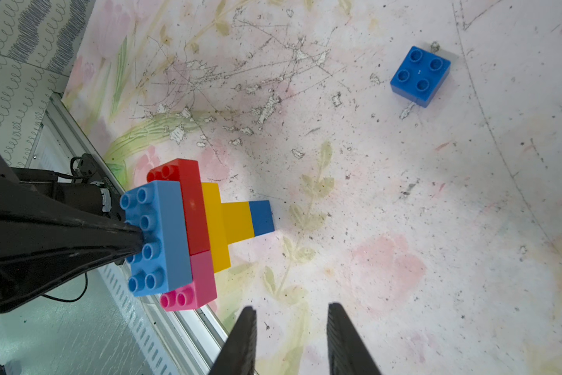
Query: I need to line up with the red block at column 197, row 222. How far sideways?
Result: 0.067 metres left.
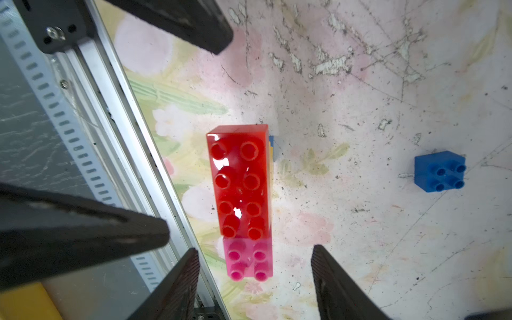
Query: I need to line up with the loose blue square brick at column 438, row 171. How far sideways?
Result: 0.184 metres right.
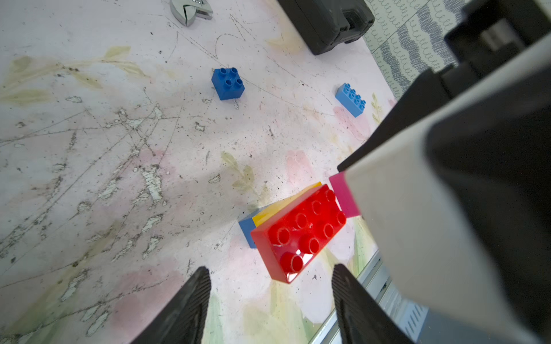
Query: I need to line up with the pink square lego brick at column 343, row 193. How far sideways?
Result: 0.053 metres right.
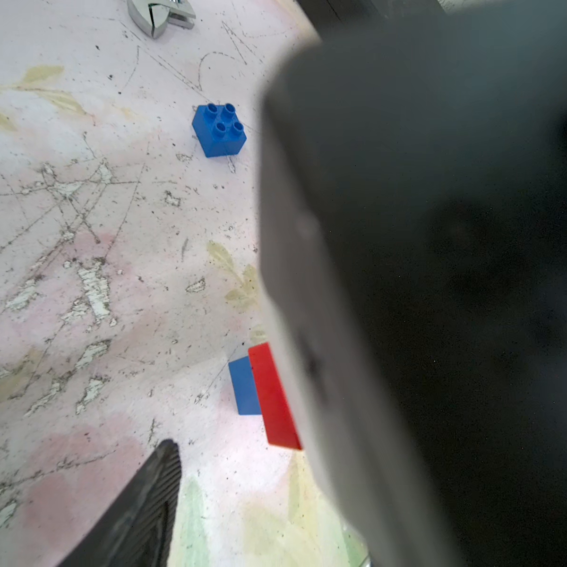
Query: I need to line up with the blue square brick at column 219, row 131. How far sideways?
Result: 0.037 metres left.
